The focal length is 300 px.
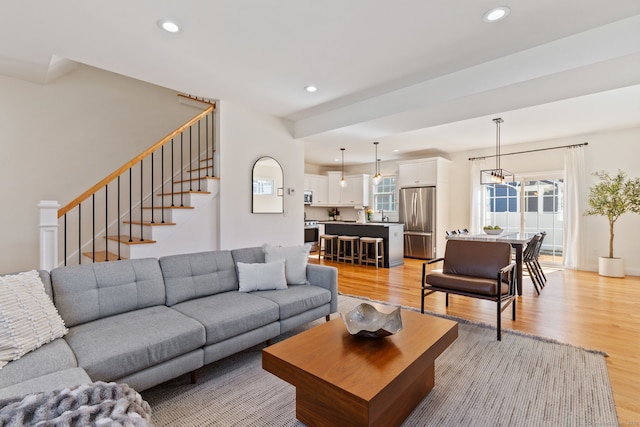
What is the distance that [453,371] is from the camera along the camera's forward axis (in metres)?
2.35

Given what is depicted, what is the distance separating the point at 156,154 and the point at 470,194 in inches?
270

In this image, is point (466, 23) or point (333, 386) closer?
point (333, 386)

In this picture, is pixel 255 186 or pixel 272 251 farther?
pixel 255 186

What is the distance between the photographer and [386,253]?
6.54 meters

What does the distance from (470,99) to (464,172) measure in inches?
185

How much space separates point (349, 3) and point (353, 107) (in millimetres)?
2077

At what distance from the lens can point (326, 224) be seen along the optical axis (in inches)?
299

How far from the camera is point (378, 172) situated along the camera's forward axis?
29.3 ft

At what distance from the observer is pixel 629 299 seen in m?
4.11

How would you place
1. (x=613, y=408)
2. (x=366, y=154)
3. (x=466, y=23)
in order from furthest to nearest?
(x=366, y=154) → (x=466, y=23) → (x=613, y=408)

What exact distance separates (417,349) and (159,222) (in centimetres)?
358

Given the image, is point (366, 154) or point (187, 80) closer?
point (187, 80)

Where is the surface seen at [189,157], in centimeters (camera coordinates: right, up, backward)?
(-241, 103, -559)

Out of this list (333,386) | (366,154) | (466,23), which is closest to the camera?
(333,386)

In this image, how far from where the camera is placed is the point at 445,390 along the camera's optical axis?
210 cm

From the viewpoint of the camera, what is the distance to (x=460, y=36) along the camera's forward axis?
8.73ft

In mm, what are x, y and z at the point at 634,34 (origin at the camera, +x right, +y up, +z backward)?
(2478, 1411, -2387)

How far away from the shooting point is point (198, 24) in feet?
8.32

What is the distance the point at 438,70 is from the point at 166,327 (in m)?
3.52

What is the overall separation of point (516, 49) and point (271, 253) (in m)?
3.13

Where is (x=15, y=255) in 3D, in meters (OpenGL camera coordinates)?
(-3.91, -0.54, -3.89)

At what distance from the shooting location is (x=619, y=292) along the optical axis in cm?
446
